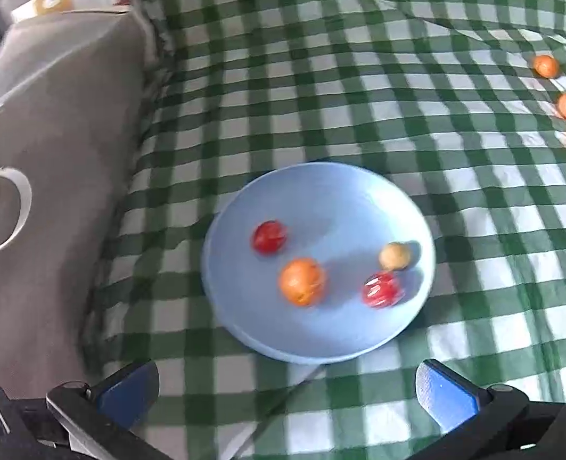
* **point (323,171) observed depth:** 38.7 centimeters
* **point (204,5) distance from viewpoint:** 54.0 centimeters
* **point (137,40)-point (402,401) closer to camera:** point (402,401)
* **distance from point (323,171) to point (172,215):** 16.1 centimeters
